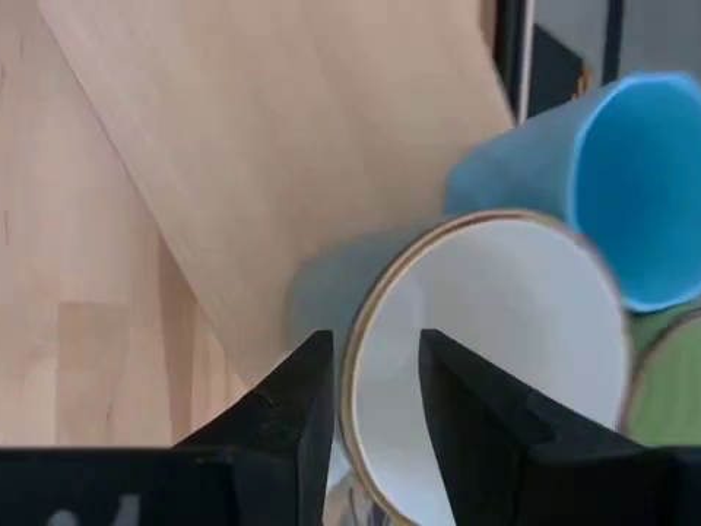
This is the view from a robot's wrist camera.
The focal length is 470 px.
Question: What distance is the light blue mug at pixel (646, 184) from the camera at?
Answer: 22.3 cm

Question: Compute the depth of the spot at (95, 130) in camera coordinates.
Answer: 32.7 cm

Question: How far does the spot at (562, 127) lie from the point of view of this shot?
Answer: 18.0 cm

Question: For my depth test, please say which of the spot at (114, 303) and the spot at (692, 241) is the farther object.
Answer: the spot at (114, 303)

